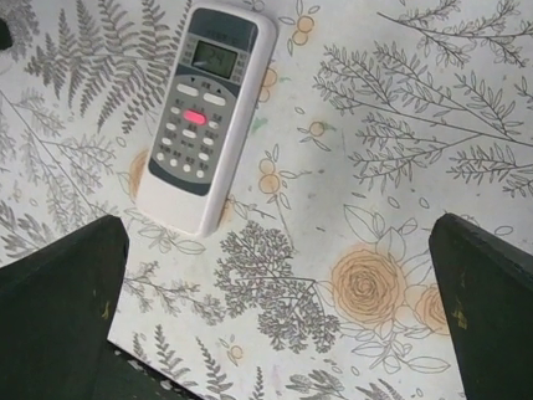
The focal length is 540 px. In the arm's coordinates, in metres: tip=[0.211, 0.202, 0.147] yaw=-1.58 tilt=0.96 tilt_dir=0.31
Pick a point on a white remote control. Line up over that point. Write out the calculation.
White remote control: at (230, 36)
Spot straight below the gripper: (394, 200)
Error right in the image ≈ -0.086 m
Error up in the image ≈ 0.090 m
Image right, in the arm's axes = (cos(yaw), sin(yaw)) = (cos(-1.58), sin(-1.58)) = (-0.009, -1.000)
Image up, in the arm's axes = (-sin(yaw), cos(yaw)) = (1.000, -0.009)
Move = error right × image right + error up × image up = -0.086 × (-0.009, -1.000) + 0.090 × (1.000, -0.009) = (0.091, 0.085) m
New position = tip + move = (0.211, 0.202) + (0.091, 0.085) = (0.302, 0.287) m
Distance to move = √(0.091² + 0.085²) = 0.125 m
Lined up to begin with (within 0.02 m)? 0.125 ≥ 0.02, so no
